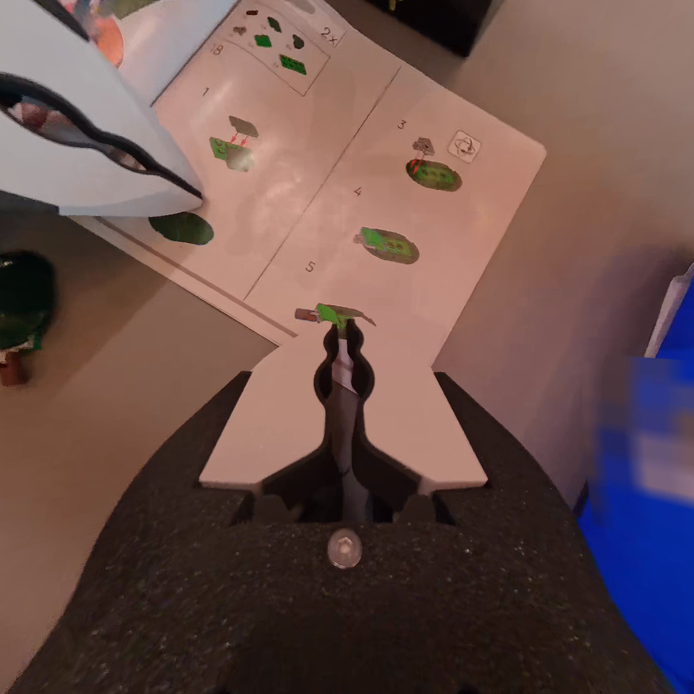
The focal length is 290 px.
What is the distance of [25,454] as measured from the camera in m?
0.13

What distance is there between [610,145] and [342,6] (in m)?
0.18

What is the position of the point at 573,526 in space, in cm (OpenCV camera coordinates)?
(4.4, 3.5, 5.6)

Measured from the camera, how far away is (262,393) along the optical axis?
3.38 inches

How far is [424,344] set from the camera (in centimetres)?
15.0

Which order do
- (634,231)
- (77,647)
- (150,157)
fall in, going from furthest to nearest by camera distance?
(634,231), (150,157), (77,647)

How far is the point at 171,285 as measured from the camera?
0.14m

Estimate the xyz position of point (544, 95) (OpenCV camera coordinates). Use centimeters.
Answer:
(11.8, -15.0, 17.3)

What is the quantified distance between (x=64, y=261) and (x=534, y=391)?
24.4cm

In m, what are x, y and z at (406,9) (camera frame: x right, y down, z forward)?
(0.034, -0.192, 0.166)

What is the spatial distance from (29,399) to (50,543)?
6.4 centimetres

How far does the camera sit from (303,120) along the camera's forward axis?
0.519 feet

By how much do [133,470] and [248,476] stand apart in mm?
105

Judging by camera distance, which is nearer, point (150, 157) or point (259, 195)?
point (150, 157)

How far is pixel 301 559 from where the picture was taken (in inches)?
1.88

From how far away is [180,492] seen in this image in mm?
61

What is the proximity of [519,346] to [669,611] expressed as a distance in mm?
104

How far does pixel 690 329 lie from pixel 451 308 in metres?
0.11

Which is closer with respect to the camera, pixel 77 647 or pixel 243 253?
pixel 77 647

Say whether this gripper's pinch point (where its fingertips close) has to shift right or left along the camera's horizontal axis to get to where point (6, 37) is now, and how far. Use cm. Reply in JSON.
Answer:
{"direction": "left", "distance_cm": 10.1}

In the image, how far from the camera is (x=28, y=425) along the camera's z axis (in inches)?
5.18

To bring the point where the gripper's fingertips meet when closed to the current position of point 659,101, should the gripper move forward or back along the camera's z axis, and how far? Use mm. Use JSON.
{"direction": "forward", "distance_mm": 35}

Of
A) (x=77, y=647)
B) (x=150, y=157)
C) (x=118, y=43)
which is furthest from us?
(x=118, y=43)

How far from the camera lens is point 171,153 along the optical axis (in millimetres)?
127

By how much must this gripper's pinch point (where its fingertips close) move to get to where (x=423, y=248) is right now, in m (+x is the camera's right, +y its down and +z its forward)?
(0.042, -0.042, 0.013)

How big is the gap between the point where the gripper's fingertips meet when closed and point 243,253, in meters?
0.06

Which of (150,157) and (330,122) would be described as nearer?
(150,157)
